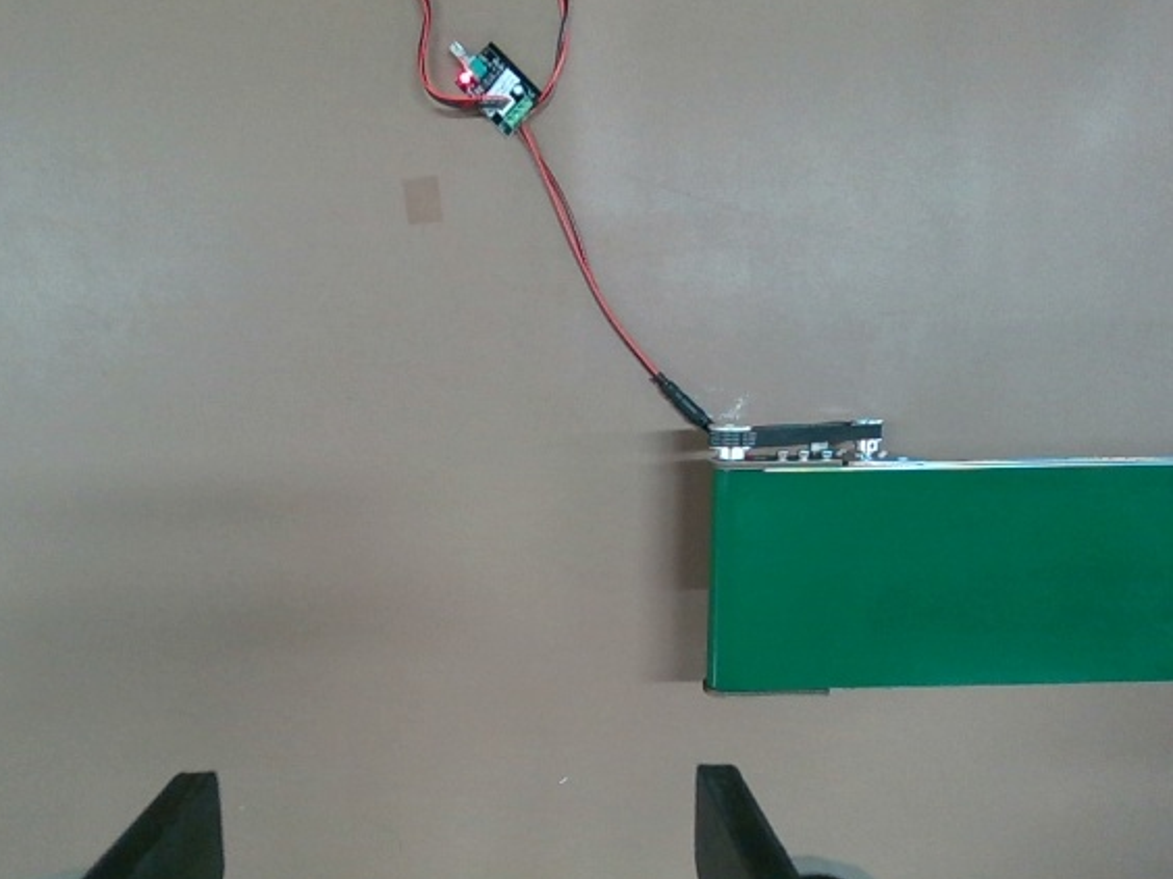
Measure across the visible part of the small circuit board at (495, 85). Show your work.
Real span ≈ 6.5 cm
Opposite edges: (454, 44), (525, 115)
Span in the image = sqrt((525 - 454)^2 + (115 - 44)^2) = 100 px
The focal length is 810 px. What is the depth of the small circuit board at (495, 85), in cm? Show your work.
Distance = focal length * real span / span in the image = 810 * 6.5 / 100 = 52.6 cm
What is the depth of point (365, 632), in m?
0.596
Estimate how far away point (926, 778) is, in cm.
62.2
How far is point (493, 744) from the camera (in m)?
0.613
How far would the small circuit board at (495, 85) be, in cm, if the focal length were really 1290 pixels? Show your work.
Distance = focal length * real span / span in the image = 1290 * 6.5 / 100 = 83.8 cm
